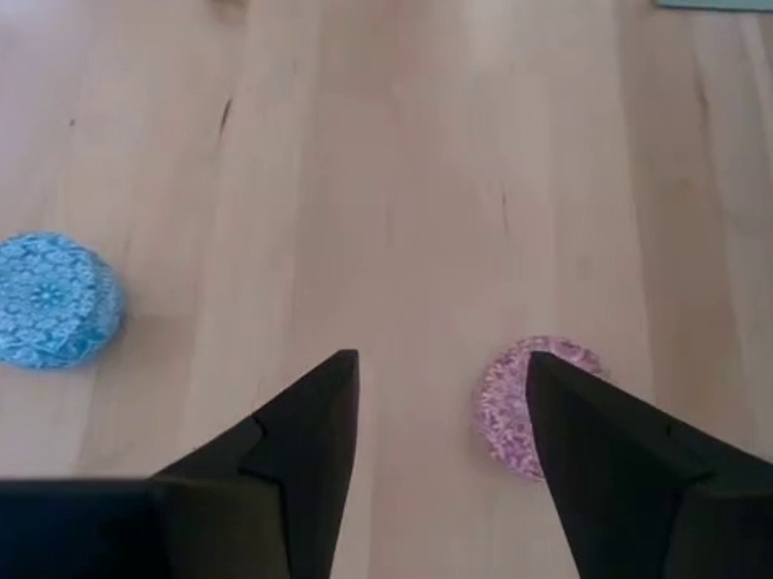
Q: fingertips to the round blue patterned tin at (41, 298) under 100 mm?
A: no
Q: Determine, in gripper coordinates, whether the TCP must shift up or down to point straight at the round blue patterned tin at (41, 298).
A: down
